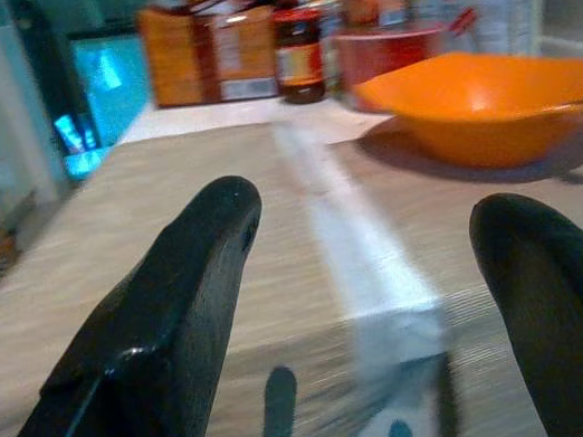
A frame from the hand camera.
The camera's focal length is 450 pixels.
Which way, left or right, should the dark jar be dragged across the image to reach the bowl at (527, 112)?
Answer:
right
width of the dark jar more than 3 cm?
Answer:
Yes
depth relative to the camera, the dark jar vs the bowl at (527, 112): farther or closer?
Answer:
farther
